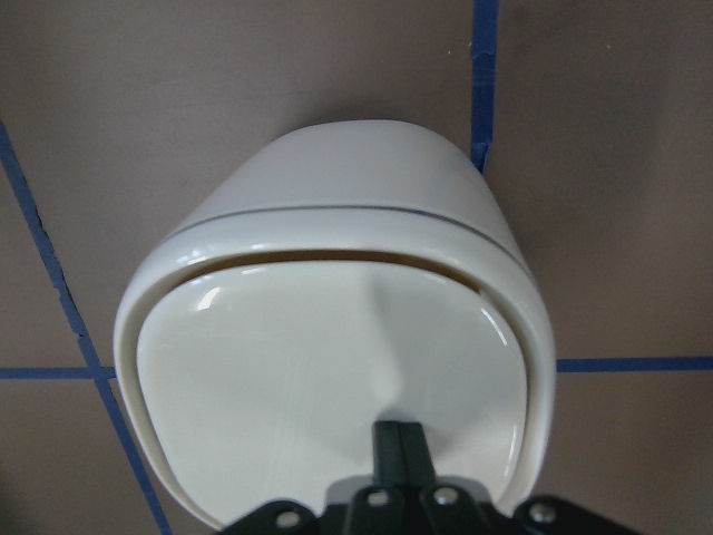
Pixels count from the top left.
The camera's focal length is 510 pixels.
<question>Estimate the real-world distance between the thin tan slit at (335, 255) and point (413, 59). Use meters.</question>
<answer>Roughly 0.136 meters</answer>
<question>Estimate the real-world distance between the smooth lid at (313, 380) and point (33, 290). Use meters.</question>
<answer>Roughly 0.249 meters</answer>
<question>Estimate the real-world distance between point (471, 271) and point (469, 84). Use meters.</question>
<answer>Roughly 0.134 meters</answer>
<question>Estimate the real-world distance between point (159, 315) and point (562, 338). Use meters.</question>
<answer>Roughly 0.229 meters</answer>
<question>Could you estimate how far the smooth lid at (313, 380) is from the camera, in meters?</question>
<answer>Roughly 0.142 meters</answer>
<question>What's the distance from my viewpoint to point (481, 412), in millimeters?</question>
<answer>Roughly 144 millimeters</answer>
